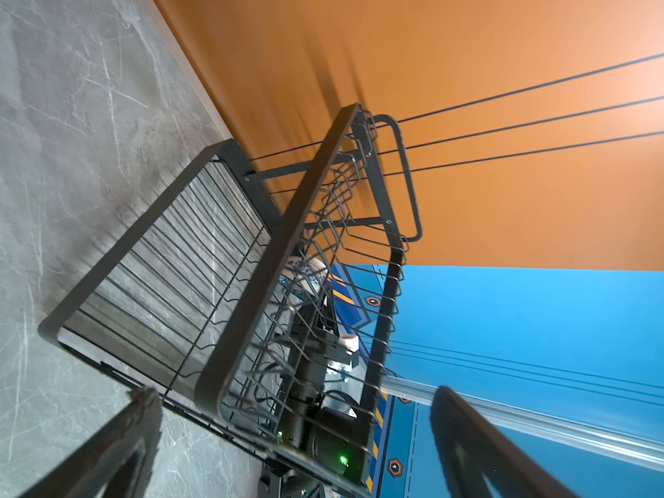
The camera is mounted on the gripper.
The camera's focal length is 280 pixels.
Tell me which of pixel (301, 218) and pixel (152, 464) is more distant from the lens.
Options: pixel (301, 218) | pixel (152, 464)
pixel (301, 218)
Can you tell how far pixel (448, 23) is from the camera?
Options: 2 inches | 11 inches | 5 inches | 24 inches
11 inches
Is distance camera to pixel (289, 189) smaller than 43 inches?
Options: No | Yes
Yes
Please determine whether pixel (524, 359) is closer to the camera than pixel (214, 354).
Options: No | Yes
No
How far does pixel (371, 407) lie from the point of view of this shot?
Options: 38 inches | 12 inches | 18 inches | 26 inches
12 inches
